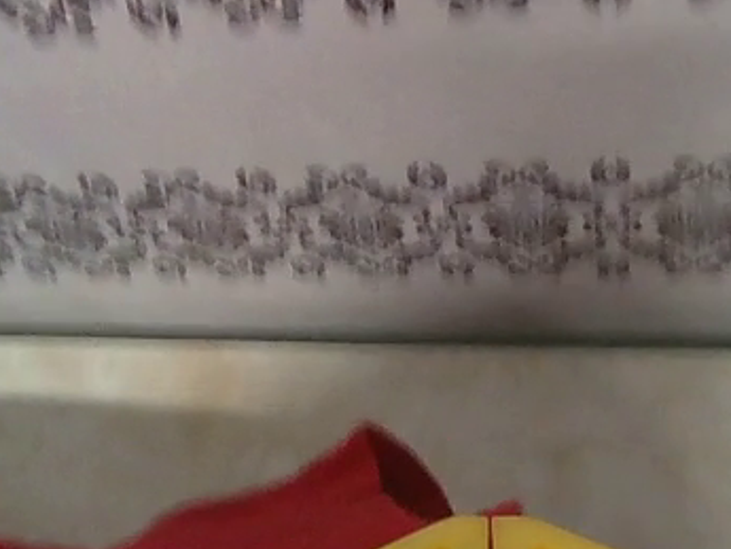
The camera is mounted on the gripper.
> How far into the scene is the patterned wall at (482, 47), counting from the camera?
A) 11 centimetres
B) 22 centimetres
B)
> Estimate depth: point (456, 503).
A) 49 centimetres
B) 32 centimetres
B)
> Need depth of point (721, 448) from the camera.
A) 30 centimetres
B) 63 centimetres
A)
